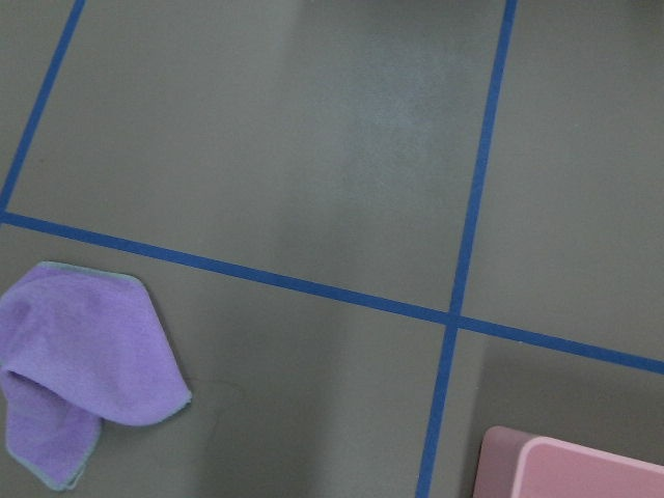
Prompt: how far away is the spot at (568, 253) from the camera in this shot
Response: about 15.9 in

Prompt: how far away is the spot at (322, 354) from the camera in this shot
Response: about 15.4 in

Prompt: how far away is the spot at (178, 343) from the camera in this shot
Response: about 15.6 in

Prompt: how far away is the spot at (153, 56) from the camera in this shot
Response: about 17.5 in

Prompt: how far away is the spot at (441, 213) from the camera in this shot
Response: about 16.3 in

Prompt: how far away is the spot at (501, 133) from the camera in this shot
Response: about 16.8 in

